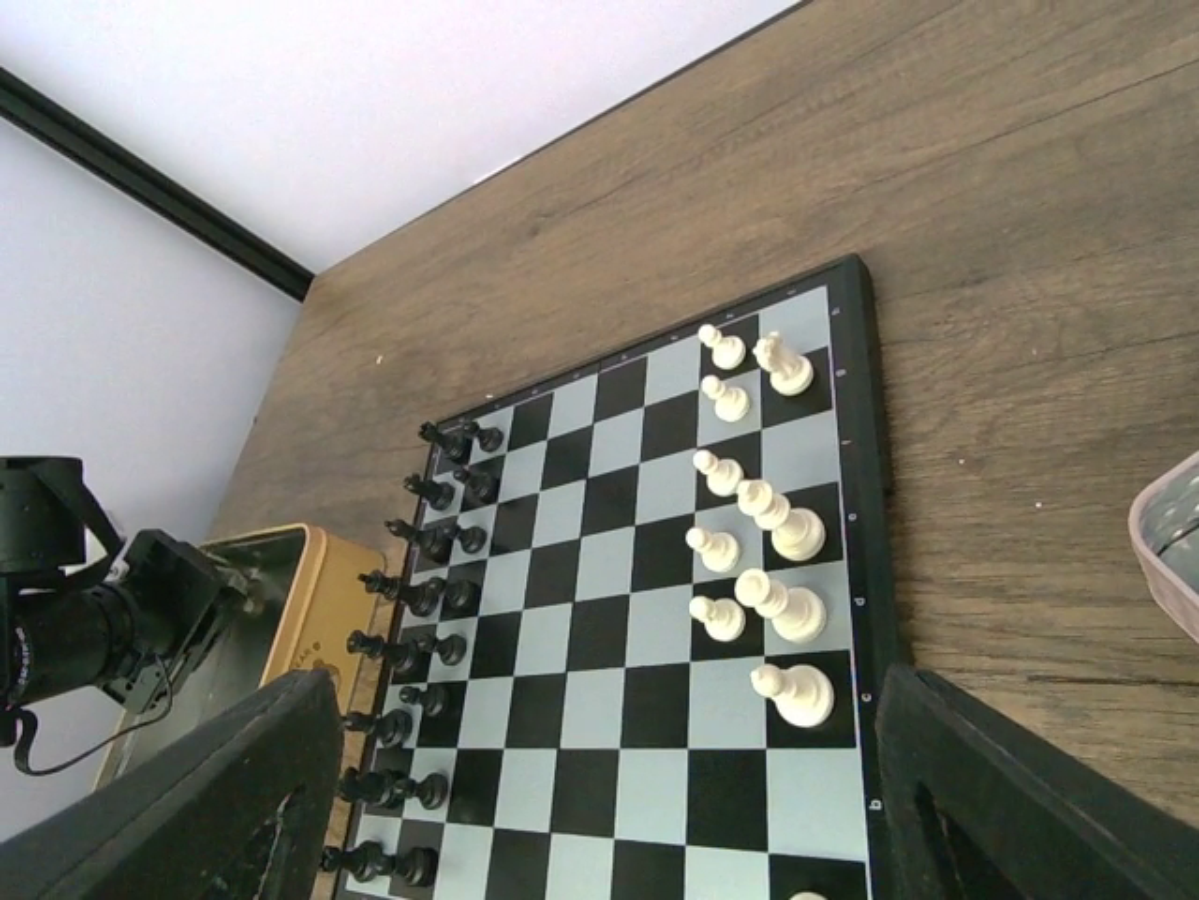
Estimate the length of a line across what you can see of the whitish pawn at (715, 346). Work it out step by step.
Actual size ~ 2.3 cm
Endpoints: (699, 339), (743, 359)
Size in the image = sqrt((743 - 699)**2 + (359 - 339)**2) = 48 px
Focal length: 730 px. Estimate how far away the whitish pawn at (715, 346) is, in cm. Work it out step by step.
Distance = focal length * actual size / size in the image = 730 * 2.3 / 48 = 35.0 cm
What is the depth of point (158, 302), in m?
0.755
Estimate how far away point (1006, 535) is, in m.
0.245
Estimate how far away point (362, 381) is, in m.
0.622
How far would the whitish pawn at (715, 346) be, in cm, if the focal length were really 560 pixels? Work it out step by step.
Distance = focal length * actual size / size in the image = 560 * 2.3 / 48 = 26.8 cm
